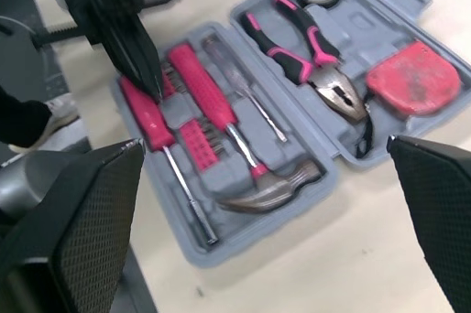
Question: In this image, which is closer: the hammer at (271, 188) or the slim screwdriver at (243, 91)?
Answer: the hammer

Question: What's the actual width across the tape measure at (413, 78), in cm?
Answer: approx. 5.5 cm

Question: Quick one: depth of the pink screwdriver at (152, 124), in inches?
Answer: approx. 11.6 in

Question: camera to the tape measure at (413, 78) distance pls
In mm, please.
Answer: approx. 265 mm

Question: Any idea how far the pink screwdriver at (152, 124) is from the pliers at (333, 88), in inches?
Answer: approx. 5.8 in

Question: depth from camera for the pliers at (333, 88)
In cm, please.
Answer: approx. 28.0 cm

